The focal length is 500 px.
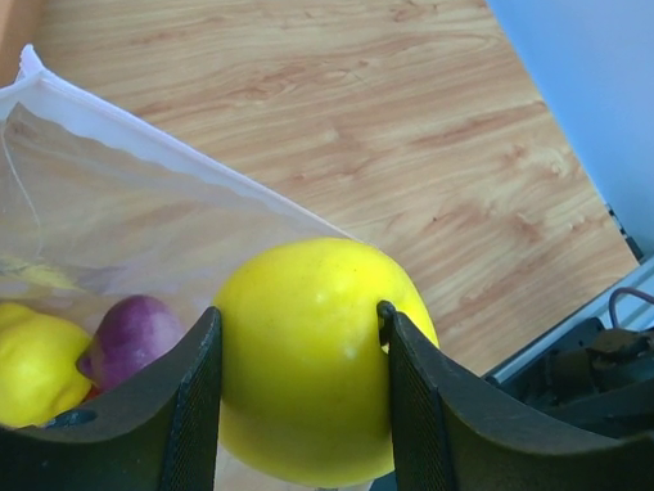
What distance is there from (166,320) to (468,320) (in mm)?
334

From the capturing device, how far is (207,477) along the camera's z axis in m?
0.10

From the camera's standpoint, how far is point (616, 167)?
0.72m

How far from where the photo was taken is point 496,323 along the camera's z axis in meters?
0.54

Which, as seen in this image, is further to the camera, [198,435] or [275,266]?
[275,266]

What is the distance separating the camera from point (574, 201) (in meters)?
0.66

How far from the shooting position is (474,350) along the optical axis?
1.704 ft

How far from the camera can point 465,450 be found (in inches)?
2.72

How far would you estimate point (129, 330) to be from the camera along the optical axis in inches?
11.48

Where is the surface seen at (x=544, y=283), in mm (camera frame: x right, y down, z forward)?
(255, 45, 592)

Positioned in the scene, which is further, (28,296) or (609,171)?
(609,171)

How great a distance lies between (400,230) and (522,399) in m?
0.21

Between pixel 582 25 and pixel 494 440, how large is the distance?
77.1 centimetres

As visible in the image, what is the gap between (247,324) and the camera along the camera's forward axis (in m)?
0.13

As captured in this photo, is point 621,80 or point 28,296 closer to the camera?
point 28,296

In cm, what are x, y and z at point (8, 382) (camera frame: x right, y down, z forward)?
(-18.7, 8.0, 28.5)

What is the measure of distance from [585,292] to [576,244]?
2.44 inches

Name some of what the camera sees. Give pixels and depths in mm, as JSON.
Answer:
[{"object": "purple onion", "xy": [132, 339], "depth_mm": 289}, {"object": "yellow fruit", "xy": [306, 359], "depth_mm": 126}]
